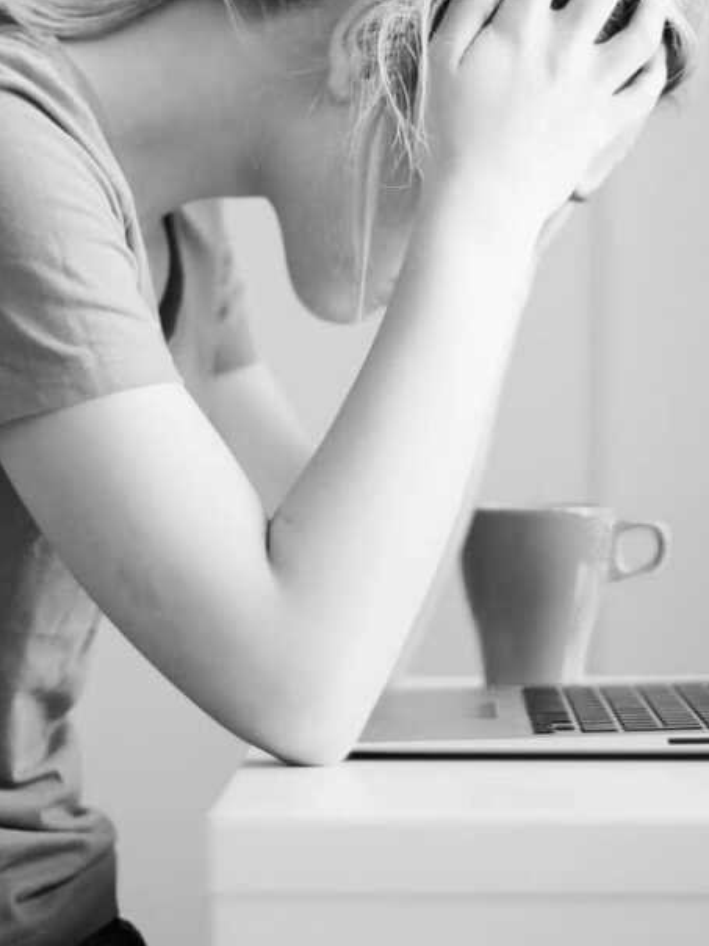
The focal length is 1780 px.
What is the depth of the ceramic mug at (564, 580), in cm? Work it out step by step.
Opposite edges: (460, 558), (665, 558)
Actual size: about 11.7 cm
Size in the image = 665 - 460 = 205 px
Depth = focal length * actual size / size in the image = 1780 * 11.7 / 205 = 101.6 cm
